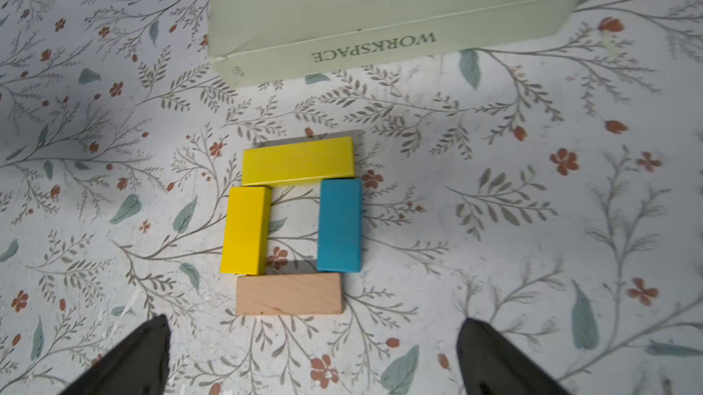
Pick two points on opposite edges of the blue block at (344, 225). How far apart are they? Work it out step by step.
Real size ≈ 3.0 cm
Edges: (319, 225), (361, 225)
Size in the image = 361 - 319 = 42 px
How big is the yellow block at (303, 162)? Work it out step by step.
Real size ≈ 8.9 cm
Edges: (243, 170), (353, 156)
Size in the image = sqrt((353 - 243)^2 + (170 - 156)^2) = 111 px
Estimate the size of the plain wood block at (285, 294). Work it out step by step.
Real size ≈ 7.5 cm
Edges: (236, 296), (341, 293)
Size in the image = sqrt((341 - 236)^2 + (296 - 293)^2) = 105 px
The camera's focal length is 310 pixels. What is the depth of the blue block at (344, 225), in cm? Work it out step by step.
Depth = focal length * real size / size in the image = 310 * 3.0 / 42 = 22.1 cm
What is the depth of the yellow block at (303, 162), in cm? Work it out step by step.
Depth = focal length * real size / size in the image = 310 * 8.9 / 111 = 24.9 cm
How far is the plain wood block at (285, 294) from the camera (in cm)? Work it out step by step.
Depth = focal length * real size / size in the image = 310 * 7.5 / 105 = 22.1 cm
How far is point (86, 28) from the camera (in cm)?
36.4
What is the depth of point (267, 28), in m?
0.25
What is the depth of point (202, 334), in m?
0.23
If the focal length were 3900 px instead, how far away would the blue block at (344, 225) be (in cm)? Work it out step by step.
Depth = focal length * real size / size in the image = 3900 * 3.0 / 42 = 278.6 cm
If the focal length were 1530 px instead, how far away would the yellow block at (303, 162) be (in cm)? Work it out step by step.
Depth = focal length * real size / size in the image = 1530 * 8.9 / 111 = 122.7 cm
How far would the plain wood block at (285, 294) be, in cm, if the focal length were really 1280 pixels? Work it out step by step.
Depth = focal length * real size / size in the image = 1280 * 7.5 / 105 = 91.4 cm
